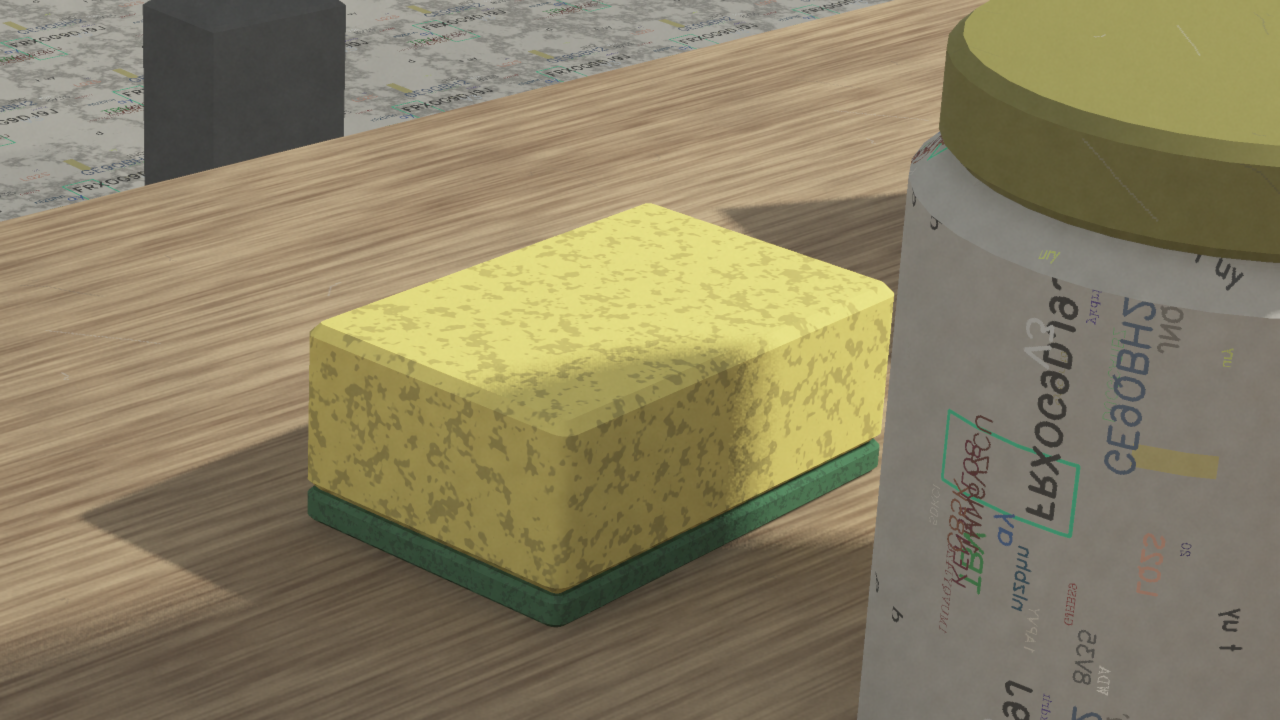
**Question:** does the sponge seen at column 595, row 408 sit further than 100 cm away from the lens
(yes/no)
**Answer:** no

**Question:** What's the spatial distance between the surface at column 754, row 551 and the sponge seen at column 595, row 408? Answer in centimeters. A rough figure will do. Number only.
**Answer:** 6

**Question:** Along the viewing direction, how far away is the surface at column 497, row 349? Answer in centimeters. A rough figure will do. Number only.
**Answer:** 54

**Question:** Is it the surface at column 930, row 298 or the surface at column 754, row 551 that's farther from the camera?
**Answer:** surface at column 754, row 551

